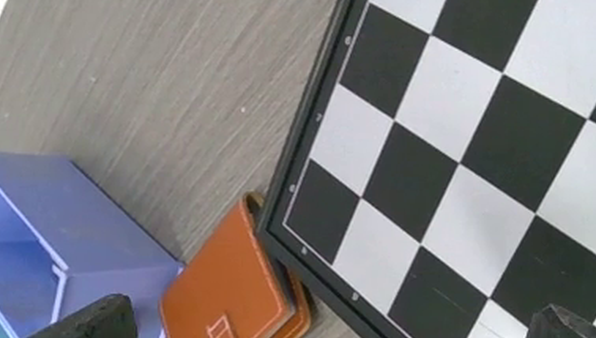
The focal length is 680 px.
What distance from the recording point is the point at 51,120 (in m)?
0.544

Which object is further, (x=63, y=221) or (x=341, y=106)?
(x=63, y=221)

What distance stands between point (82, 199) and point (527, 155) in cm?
31.8

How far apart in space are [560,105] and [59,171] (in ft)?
1.215

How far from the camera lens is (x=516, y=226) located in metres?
0.231

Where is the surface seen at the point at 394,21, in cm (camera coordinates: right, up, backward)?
(3.9, 5.7, -27.4)

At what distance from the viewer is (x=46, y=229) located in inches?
15.98

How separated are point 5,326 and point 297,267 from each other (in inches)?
8.96

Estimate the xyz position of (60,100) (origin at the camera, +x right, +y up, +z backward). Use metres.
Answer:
(-0.177, 0.050, -0.531)

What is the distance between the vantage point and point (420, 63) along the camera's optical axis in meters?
0.264

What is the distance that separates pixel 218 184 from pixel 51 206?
118 mm

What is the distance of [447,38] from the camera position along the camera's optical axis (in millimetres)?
255

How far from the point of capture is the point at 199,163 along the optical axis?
1.321ft

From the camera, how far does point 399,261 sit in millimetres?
269

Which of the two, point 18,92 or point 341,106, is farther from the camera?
point 18,92

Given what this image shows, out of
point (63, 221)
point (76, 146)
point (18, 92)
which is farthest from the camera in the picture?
point (18, 92)

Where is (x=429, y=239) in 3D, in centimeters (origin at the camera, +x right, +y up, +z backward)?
(5.1, -2.7, -25.8)

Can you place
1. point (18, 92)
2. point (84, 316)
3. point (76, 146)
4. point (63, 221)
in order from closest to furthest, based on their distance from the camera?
point (84, 316) < point (63, 221) < point (76, 146) < point (18, 92)

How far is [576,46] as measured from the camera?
0.218 m

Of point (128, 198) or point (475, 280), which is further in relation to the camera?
point (128, 198)

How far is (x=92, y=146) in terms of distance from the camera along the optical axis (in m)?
0.497

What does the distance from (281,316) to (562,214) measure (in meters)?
0.148

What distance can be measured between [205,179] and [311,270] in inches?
4.62
